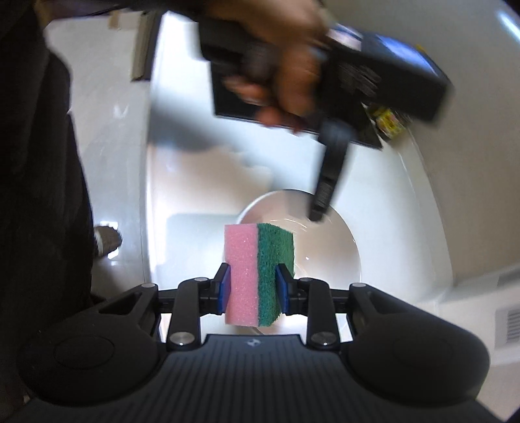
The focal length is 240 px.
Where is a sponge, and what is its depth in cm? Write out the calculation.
Location: (253, 247)
Endpoints: (259, 223), (259, 325)
Apparent size = 325 - 223 = 102 px
Physical size: about 5.6 cm
Depth = focal length * physical size / apparent size = 240 * 5.6 / 102 = 13.2 cm
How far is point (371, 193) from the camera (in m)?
0.36
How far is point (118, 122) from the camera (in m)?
1.04
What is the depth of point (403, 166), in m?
0.46
